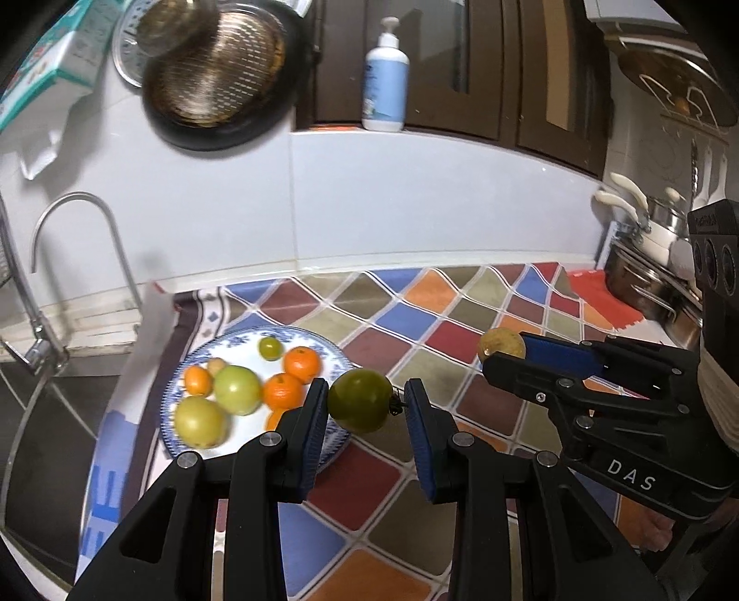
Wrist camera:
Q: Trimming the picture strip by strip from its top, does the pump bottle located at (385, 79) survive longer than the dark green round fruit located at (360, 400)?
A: no
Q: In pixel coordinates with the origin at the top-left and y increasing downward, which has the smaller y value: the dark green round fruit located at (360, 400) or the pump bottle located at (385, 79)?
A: the pump bottle
